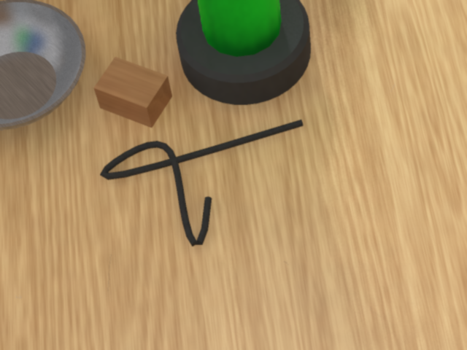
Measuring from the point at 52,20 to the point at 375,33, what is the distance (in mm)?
245

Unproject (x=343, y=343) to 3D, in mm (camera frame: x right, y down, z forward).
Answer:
(71, 109, 803)

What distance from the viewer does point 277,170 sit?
2.887ft

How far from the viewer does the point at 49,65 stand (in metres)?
0.945

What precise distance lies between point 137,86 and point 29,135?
0.294 feet

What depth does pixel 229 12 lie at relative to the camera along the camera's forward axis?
0.853m

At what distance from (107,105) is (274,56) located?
5.07 inches

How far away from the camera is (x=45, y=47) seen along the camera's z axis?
95.0cm

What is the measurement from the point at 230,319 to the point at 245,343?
0.066ft

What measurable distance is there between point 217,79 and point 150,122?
0.195ft

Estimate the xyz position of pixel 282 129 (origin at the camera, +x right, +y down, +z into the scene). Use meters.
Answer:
(0.035, -0.033, 0.893)

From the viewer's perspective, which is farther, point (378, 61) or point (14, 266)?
point (378, 61)

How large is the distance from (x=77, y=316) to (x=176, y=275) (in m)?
0.071

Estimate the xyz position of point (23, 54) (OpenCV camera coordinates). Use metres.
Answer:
(-0.161, -0.093, 0.954)

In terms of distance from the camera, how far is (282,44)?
896mm

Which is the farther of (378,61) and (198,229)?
(378,61)

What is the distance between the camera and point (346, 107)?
90.4 centimetres

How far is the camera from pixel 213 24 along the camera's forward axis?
873 mm

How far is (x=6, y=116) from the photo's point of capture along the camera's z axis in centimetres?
92.3

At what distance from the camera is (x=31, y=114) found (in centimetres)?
92.2
